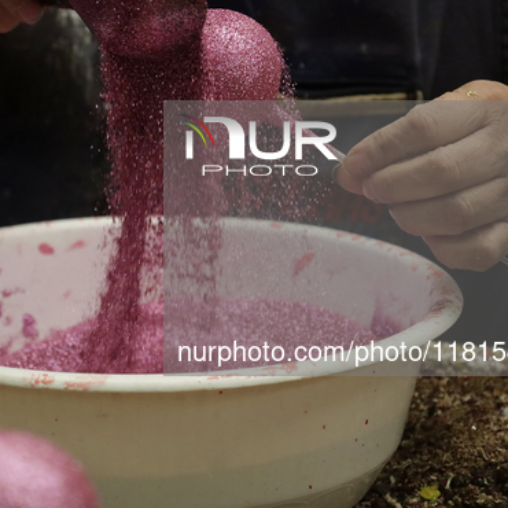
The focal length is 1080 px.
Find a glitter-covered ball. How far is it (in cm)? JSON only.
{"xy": [239, 58], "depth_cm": 81.4}
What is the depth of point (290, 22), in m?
0.958
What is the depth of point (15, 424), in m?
0.683
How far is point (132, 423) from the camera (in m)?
0.668
